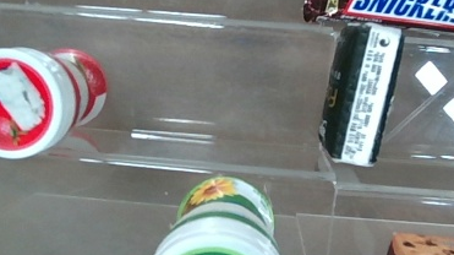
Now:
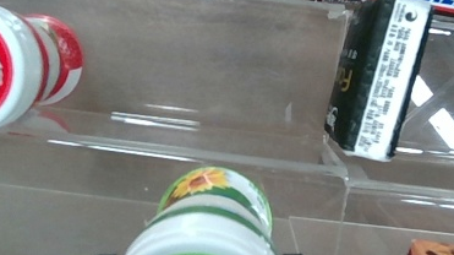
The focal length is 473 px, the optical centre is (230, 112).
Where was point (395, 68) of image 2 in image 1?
[373, 86]
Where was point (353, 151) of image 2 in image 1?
[340, 158]
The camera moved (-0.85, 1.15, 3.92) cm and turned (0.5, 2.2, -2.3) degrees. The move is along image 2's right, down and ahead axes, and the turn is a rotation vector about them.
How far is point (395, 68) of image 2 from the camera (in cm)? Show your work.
In image 1: (373, 86)
Lens distortion: small
With the camera's turn undone = (373, 86) rotated by (-0.5, -2.2, 2.3) degrees = (354, 96)
Disparity in x = 354 − 395 = -41 px
Pixels from centre = 354 − 230 = 124 px
Depth = (focal length × move right − pixels from centre × move ahead) / disparity = (473 × (-0.85) − 124 × 3.92) / (-41) = (-402.05 − 486.08) / (-41) = -888.13 / (-41) = 21.7 cm
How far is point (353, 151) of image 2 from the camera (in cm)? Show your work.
In image 1: (340, 158)
Lens distortion: small
With the camera's turn undone = (340, 158) rotated by (-0.5, -2.2, 2.3) degrees = (319, 166)
Disparity in x = 319 − 353 = -34 px
Pixels from centre = 319 − 230 = 89 px
Depth = (focal length × move right − pixels from centre × move ahead) / disparity = (473 × (-0.85) − 89 × 3.92) / (-34) = (-402.05 − 348.88) / (-34) = -750.93 / (-34) = 22.1 cm
